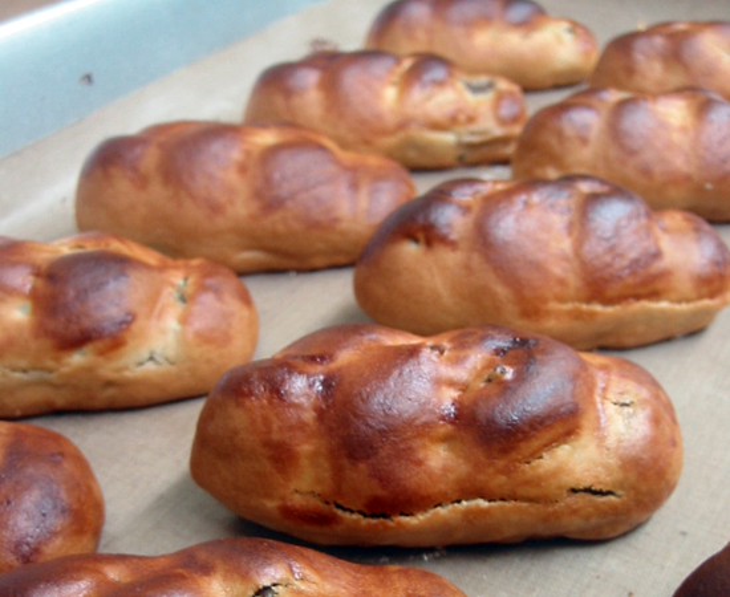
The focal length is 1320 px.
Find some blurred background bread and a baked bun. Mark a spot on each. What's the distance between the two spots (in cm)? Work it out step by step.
Blurred background bread: pixel (240, 194), depth ≈ 43.4 cm
Baked bun: pixel (438, 441), depth ≈ 31.7 cm
Offset across the image ≈ 9.0 cm
Depth offset = 43.4 − 31.7 = 11.7 cm
Total distance = √(offset across the image² + depth offset²) = √(9.0² + 11.7²) = 14.8 cm
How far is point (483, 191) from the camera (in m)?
0.397
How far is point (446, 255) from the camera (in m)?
0.385
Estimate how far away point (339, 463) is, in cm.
31.8
